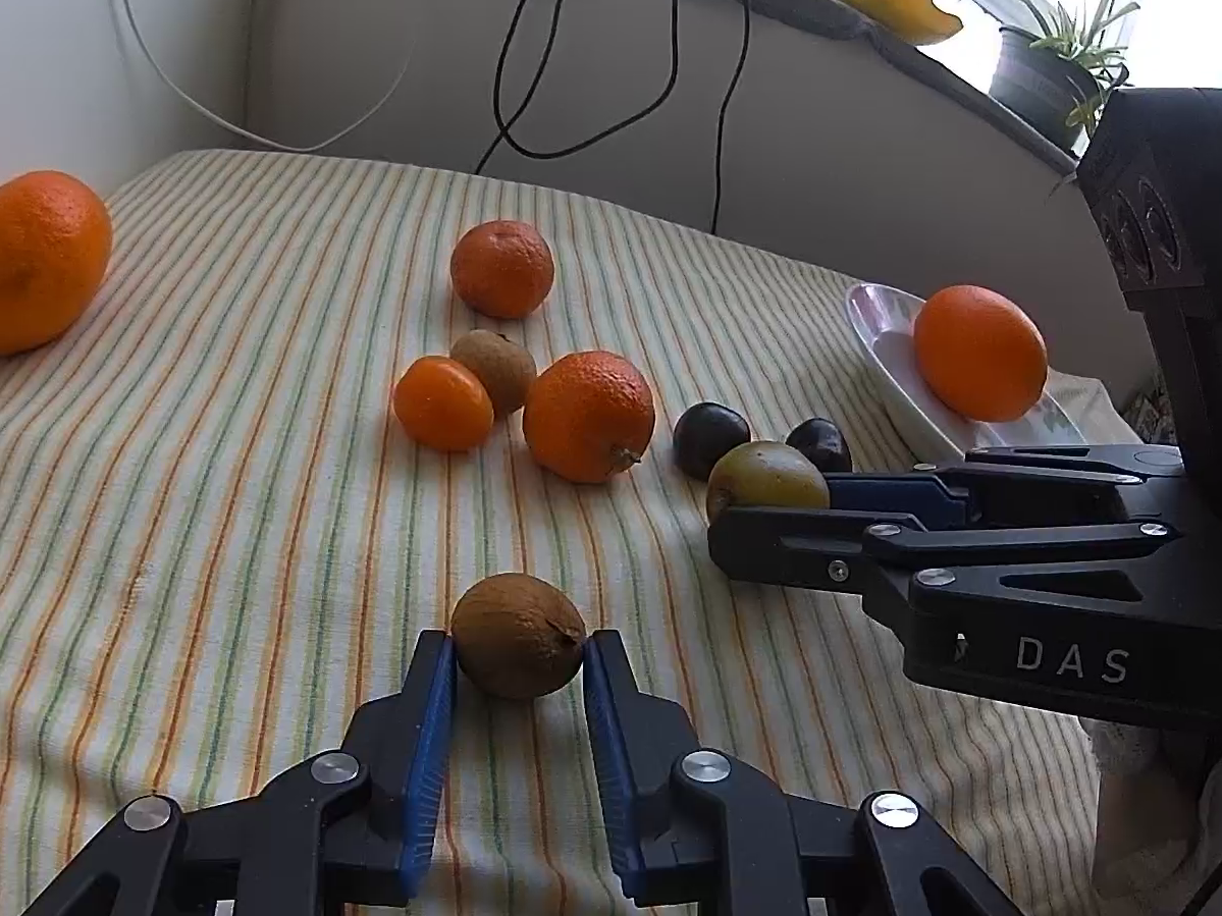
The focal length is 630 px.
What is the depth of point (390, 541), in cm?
14.6
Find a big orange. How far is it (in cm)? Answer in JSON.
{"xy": [981, 355], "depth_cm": 22.9}
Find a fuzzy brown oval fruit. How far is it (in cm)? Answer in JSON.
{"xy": [518, 631], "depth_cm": 11.3}
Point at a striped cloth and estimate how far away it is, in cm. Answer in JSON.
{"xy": [115, 562], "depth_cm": 12.4}
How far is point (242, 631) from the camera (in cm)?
12.2
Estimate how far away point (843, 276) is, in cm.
35.9
